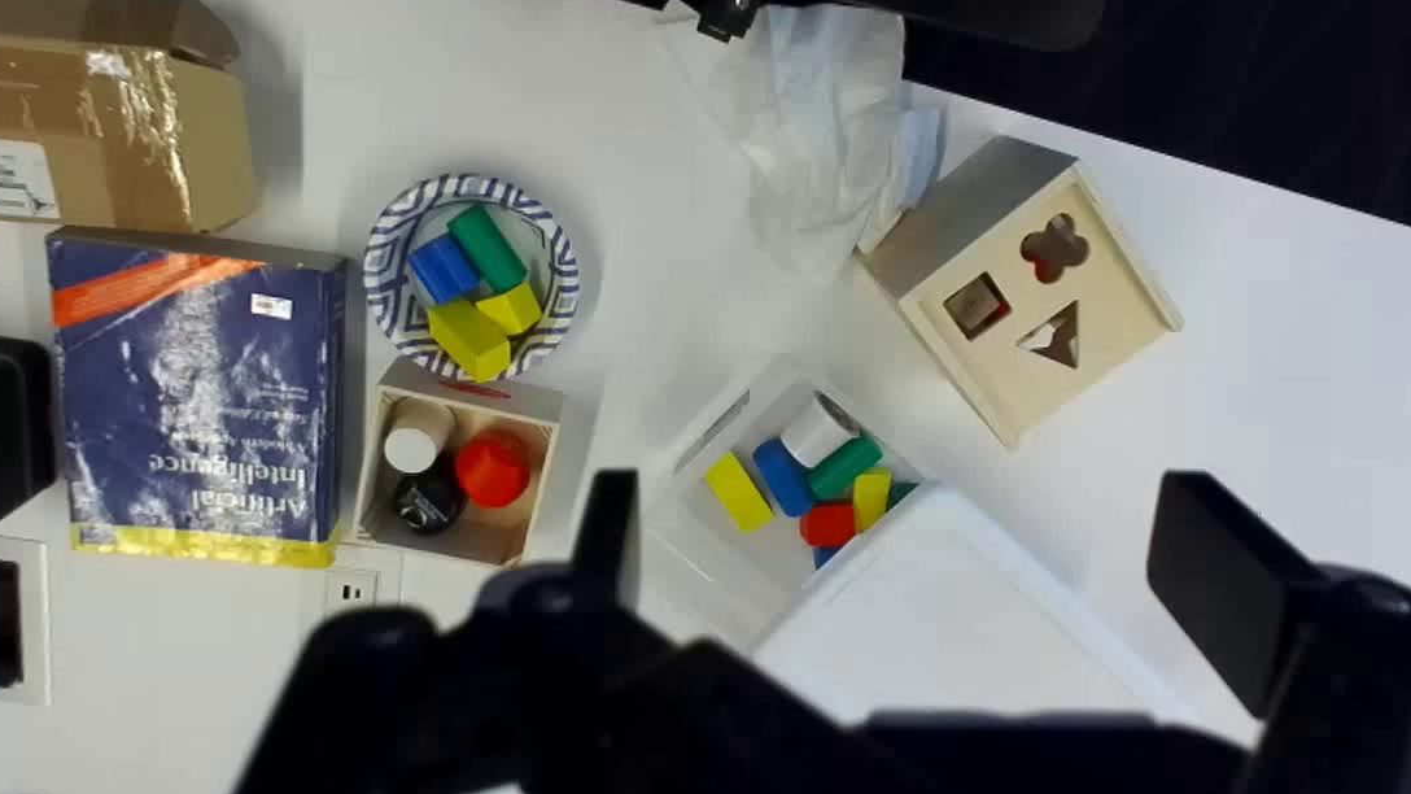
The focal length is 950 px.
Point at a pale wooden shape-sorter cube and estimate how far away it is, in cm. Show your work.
Pixel: (1021, 292)
Edge pixels: (944, 179), (1093, 384)
Apparent span = sqrt((1093 - 944)**2 + (384 - 179)**2) = 253 px
Physical span ~ 18.1 cm
Distance = focal length * physical span / apparent span = 950 * 18.1 / 253 = 68.0 cm
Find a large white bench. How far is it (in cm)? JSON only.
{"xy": [1331, 304], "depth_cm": 77.1}
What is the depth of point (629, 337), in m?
0.73
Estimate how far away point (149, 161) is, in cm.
59.1
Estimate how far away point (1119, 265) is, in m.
0.62
